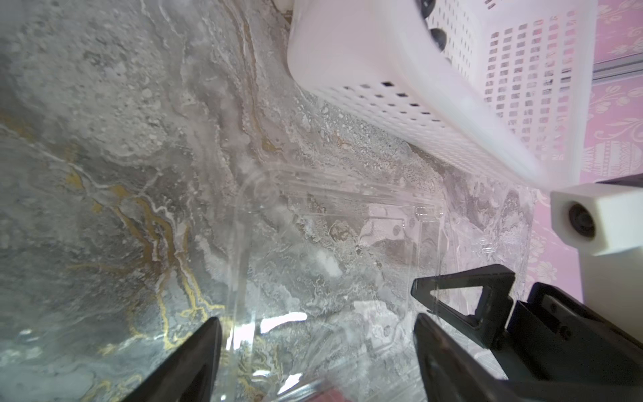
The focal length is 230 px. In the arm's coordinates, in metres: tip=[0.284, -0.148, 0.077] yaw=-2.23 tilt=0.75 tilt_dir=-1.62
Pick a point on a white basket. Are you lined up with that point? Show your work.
White basket: at (501, 63)
Where the gripper would land, going straight down: (258, 274)
Gap right in the picture ≈ 0.317 m
Gap up in the picture ≈ 0.199 m
Picture right, in the arm's axes = (cos(yaw), sin(yaw)) = (cos(-2.23), sin(-2.23)) = (-0.612, -0.790)
Picture up, in the arm's axes = (-sin(yaw), cos(yaw)) = (0.790, -0.612)
Move = gap right × picture right + gap up × picture up = 0.317 × (-0.612, -0.790) + 0.199 × (0.790, -0.612) = (-0.037, -0.372) m
New position = tip + move = (0.284, -0.148) + (-0.037, -0.372) = (0.247, -0.520) m
Length of the move = √((-0.037)² + (-0.372)²) = 0.374 m
Lined up (within 0.02 m)? 0.374 ≥ 0.02, so no
